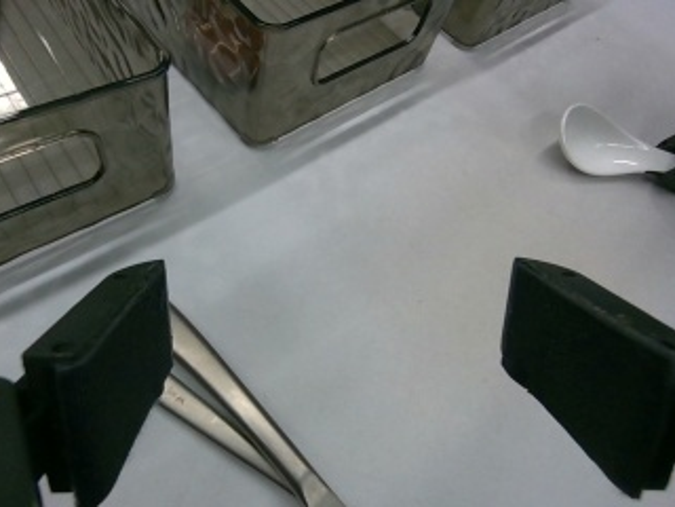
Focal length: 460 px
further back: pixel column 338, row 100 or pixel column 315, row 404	Pixel column 338, row 100.
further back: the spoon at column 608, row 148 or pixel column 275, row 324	The spoon at column 608, row 148.
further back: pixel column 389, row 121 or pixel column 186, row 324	Pixel column 389, row 121.
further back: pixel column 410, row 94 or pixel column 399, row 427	Pixel column 410, row 94.
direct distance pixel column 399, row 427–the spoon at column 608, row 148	239 millimeters.
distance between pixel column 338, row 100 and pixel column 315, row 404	171 millimeters.
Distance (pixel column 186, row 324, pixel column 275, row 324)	39 millimeters.
